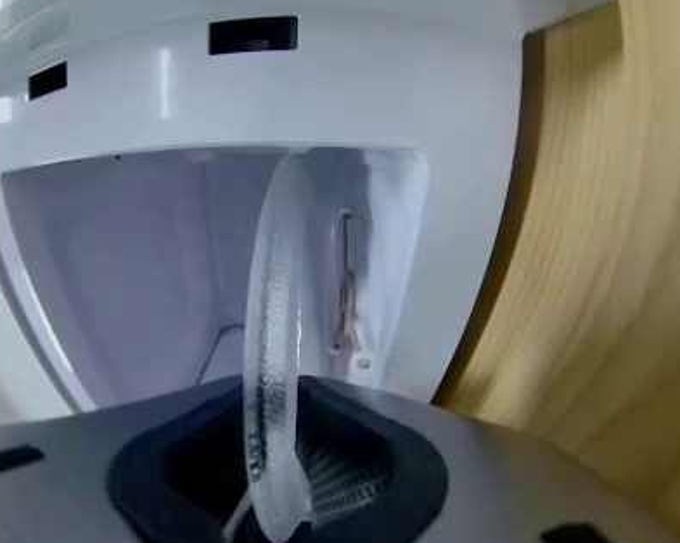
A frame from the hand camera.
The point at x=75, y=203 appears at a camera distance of 3.9 inches.
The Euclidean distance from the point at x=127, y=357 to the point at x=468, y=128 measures 10.0 inches.
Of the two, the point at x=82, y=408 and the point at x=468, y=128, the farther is the point at x=82, y=408.
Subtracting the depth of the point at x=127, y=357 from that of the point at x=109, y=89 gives -4.5 inches.
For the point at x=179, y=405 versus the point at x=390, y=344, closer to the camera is the point at x=179, y=405.
